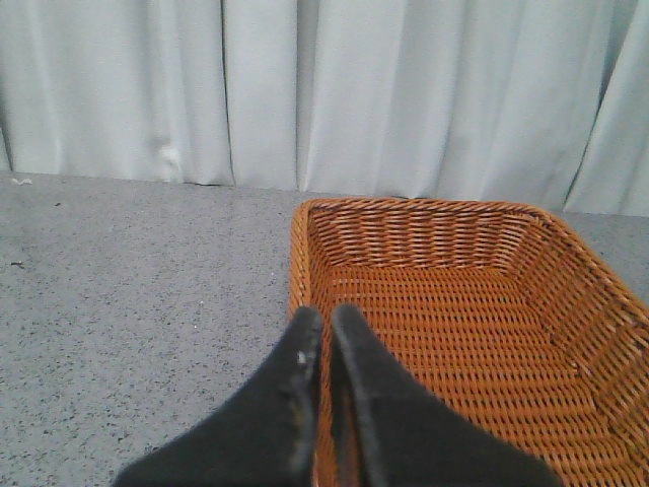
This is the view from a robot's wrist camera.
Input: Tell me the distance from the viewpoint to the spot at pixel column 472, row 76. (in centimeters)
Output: Roughly 59.2 centimetres.
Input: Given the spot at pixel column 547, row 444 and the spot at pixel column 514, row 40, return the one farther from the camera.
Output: The spot at pixel column 514, row 40.
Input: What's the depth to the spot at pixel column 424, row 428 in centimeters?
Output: Roughly 6.5 centimetres.
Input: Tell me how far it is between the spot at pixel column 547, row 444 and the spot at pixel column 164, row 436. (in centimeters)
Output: Roughly 22.9 centimetres.
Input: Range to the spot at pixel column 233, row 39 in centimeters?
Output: Roughly 55.2 centimetres.
